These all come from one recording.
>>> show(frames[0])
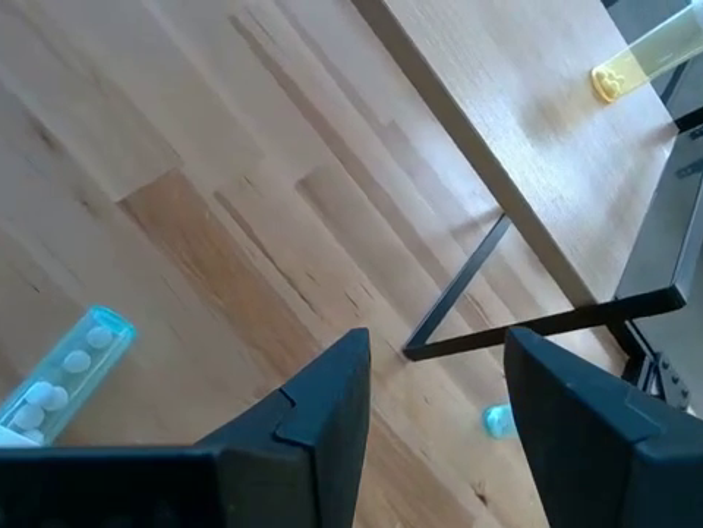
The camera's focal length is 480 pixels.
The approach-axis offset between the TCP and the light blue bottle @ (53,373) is 7.3 cm.
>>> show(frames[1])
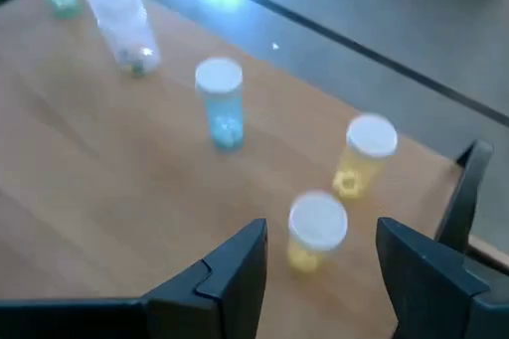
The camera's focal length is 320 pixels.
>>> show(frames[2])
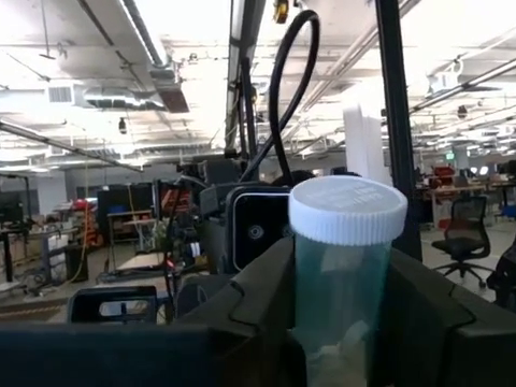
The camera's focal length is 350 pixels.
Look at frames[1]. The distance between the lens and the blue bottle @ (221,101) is 18.4 cm.
